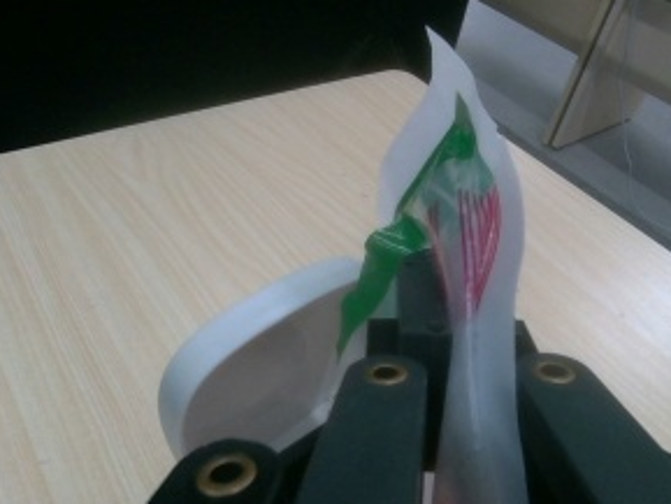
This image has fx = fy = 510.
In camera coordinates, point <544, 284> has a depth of 399 millimeters.
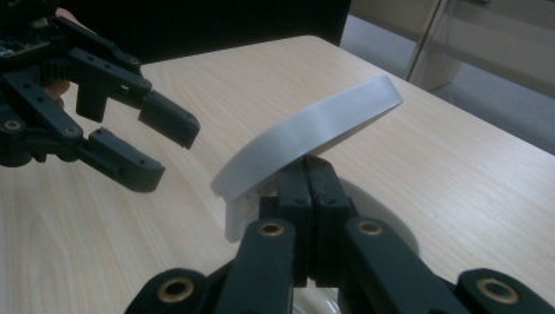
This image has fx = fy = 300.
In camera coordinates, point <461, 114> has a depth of 456 millimeters.
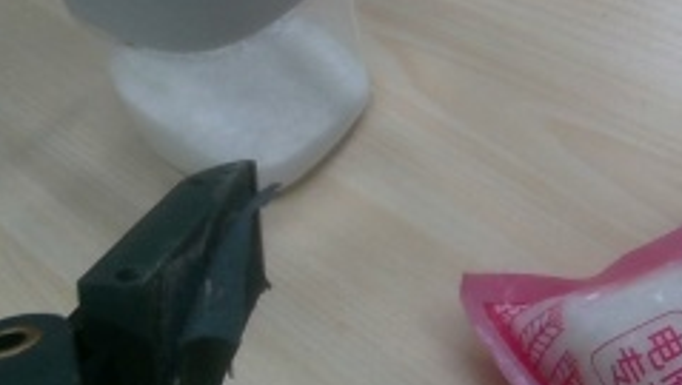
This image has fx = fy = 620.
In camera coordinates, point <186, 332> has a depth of 77 millimeters.
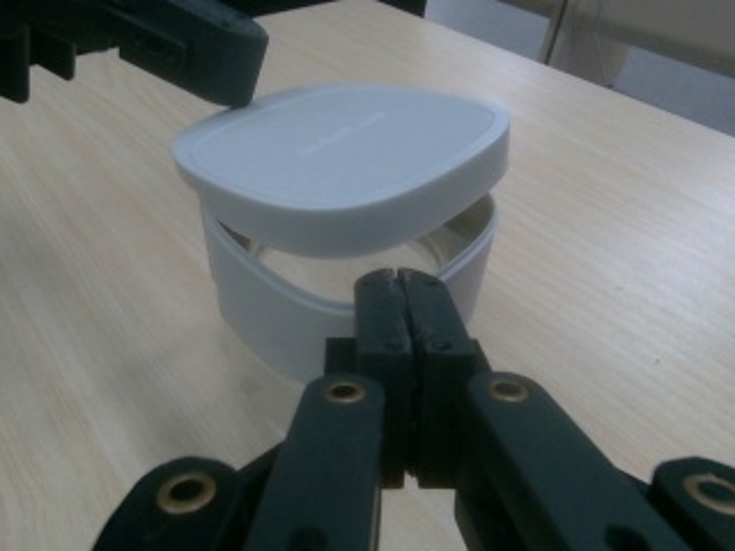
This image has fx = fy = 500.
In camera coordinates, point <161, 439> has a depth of 195 millimeters.
